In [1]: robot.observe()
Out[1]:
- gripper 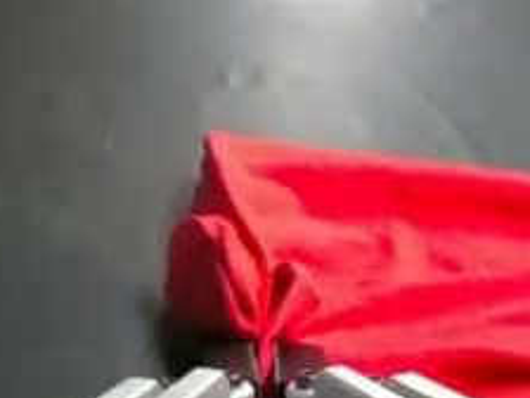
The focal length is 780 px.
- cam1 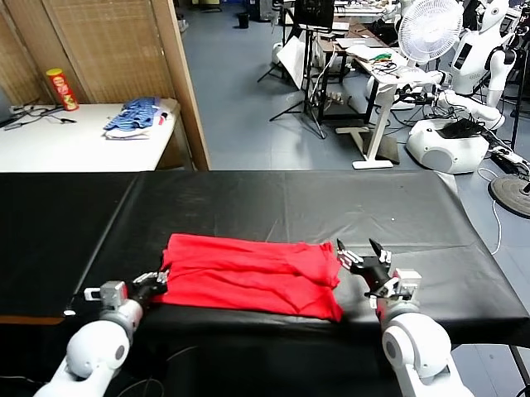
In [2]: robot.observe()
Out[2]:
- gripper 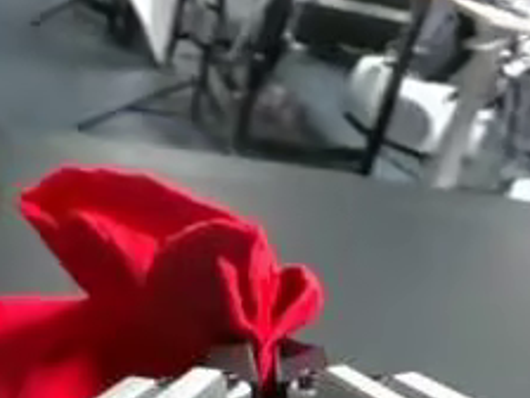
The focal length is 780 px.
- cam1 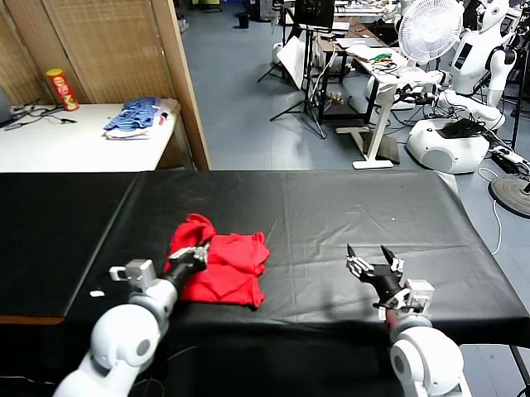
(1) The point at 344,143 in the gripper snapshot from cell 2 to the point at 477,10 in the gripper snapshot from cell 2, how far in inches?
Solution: 55
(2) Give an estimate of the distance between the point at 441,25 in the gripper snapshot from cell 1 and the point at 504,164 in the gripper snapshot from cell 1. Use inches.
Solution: 6
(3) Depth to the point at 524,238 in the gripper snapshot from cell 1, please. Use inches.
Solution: 11
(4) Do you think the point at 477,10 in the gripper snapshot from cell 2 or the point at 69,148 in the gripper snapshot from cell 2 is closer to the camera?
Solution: point at 69,148 in the gripper snapshot from cell 2
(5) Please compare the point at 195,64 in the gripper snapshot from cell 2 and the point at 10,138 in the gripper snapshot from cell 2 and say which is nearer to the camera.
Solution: point at 10,138 in the gripper snapshot from cell 2
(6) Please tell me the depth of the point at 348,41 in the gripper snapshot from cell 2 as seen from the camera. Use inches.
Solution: 160
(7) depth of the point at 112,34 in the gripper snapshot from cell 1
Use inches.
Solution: 16
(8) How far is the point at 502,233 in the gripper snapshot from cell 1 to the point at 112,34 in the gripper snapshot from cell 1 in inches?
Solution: 9
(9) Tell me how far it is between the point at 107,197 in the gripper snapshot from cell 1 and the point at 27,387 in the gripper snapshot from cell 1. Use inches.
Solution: 4
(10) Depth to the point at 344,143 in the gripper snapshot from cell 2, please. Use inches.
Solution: 119
